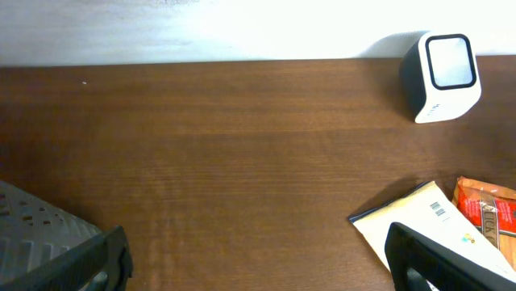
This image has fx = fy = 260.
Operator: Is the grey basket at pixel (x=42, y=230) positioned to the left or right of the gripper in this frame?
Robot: left
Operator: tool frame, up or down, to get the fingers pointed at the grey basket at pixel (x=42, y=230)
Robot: down
